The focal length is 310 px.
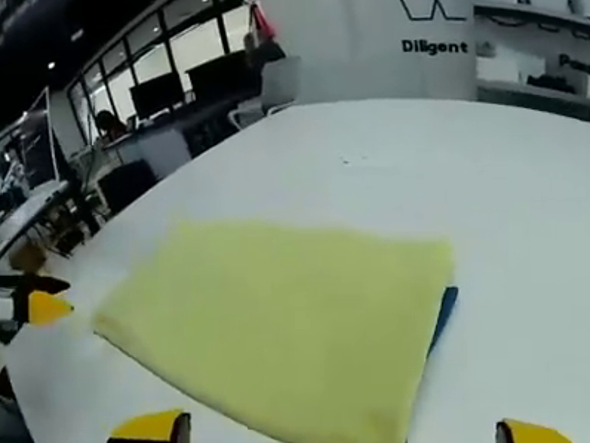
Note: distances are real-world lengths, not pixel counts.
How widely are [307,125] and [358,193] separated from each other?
1.547ft

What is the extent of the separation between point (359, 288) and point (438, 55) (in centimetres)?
255.6

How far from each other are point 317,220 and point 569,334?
0.298 m

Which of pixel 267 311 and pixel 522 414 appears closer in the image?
pixel 522 414

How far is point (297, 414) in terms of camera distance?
17.8 cm

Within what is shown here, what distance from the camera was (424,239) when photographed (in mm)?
301

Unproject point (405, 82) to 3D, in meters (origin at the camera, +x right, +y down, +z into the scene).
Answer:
(0.863, -1.203, 2.319)

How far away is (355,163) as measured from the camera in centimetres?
51.6

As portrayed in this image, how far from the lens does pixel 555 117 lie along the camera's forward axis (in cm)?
64.8

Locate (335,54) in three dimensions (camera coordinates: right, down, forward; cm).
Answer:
(28.2, -139.6, 229.8)

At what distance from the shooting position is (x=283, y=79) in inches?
85.72

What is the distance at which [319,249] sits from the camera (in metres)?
0.325

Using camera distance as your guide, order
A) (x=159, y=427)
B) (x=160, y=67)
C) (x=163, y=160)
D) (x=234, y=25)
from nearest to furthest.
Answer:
(x=159, y=427) → (x=163, y=160) → (x=234, y=25) → (x=160, y=67)

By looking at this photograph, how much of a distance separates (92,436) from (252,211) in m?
0.351

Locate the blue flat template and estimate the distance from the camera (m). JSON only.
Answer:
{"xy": [442, 317], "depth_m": 0.211}

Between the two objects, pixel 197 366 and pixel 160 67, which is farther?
pixel 160 67

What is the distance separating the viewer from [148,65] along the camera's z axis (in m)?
3.875

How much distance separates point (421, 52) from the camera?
2.141m
